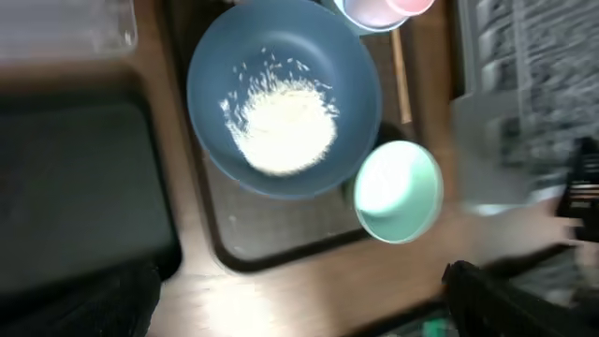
### Tell me how far into the scene point 19,116 sits, measured from the camera. Use mm.
269 mm

### which one closer to camera, point 50,171 or point 476,25?
point 50,171

### Estimate the distance from the camera to point 417,40. Use mm.
415 mm

### How far back from the lens is point 416,307 in mm?
433 mm

### Has point 497,188 got more than 600 mm of space between it and the camera?
nope

### For this image, determine the depth of point 73,127. Use mm.
283 mm

### Using depth, how far is point 417,40 from point 19,116 in mm?
456 mm

